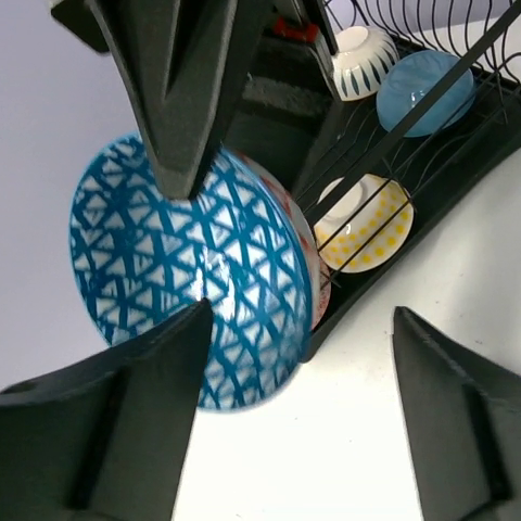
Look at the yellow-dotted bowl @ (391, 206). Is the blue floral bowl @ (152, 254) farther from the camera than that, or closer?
closer

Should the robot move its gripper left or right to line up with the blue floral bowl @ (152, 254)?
left

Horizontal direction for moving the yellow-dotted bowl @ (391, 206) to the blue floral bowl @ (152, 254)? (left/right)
left

